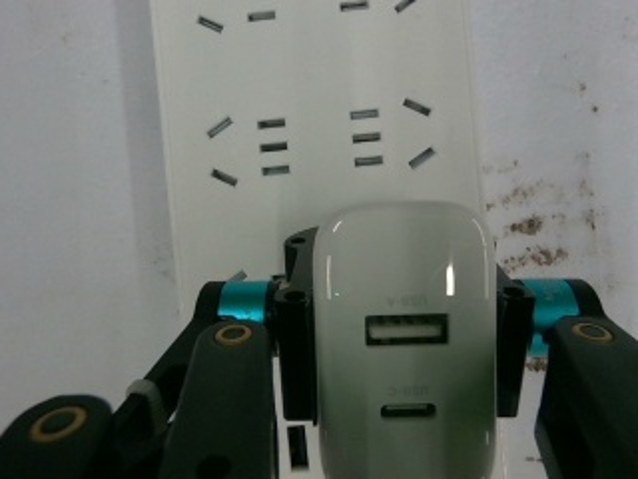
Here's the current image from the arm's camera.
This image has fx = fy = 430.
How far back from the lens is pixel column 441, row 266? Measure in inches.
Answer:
About 2.9 inches
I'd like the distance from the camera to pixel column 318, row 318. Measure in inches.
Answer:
About 3.0 inches
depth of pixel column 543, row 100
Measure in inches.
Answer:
About 5.5 inches
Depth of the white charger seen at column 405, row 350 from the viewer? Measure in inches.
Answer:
About 2.9 inches
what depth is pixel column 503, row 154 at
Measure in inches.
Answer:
About 5.5 inches
